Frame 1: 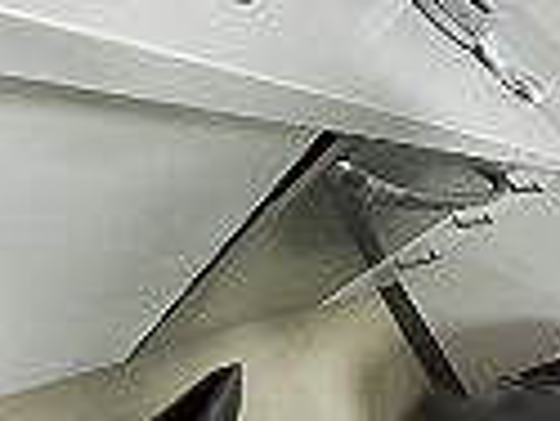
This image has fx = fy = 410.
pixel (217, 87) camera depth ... 29.2 centimetres.
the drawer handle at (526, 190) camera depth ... 105.5 centimetres.
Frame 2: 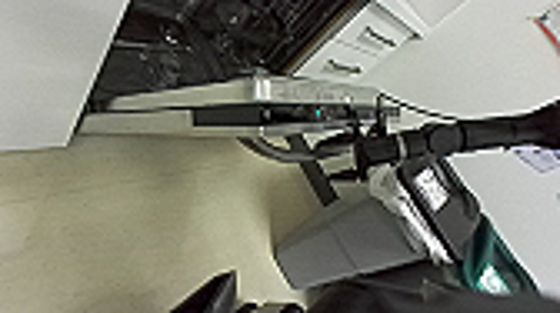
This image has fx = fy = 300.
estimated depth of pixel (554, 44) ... 99.8 centimetres.
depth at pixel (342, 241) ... 106.7 centimetres.
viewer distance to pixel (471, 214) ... 93.6 centimetres.
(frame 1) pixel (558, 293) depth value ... 122.6 centimetres.
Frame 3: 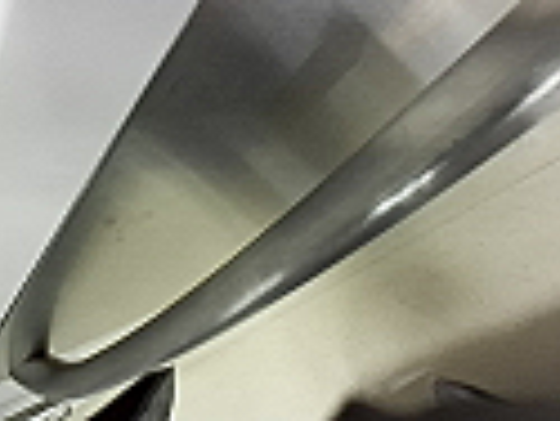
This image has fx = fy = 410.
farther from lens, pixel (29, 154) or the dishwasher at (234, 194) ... The dishwasher at (234, 194).
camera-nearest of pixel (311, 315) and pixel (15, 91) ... Pixel (15, 91).
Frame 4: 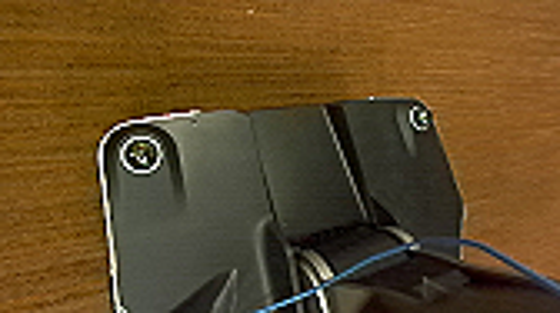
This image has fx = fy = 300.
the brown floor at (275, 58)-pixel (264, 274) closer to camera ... Pixel (264, 274).
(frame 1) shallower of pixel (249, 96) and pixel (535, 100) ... Pixel (249, 96).
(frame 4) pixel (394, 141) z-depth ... 60.7 centimetres.
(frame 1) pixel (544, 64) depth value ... 120.8 centimetres.
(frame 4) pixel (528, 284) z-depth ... 28.5 centimetres.
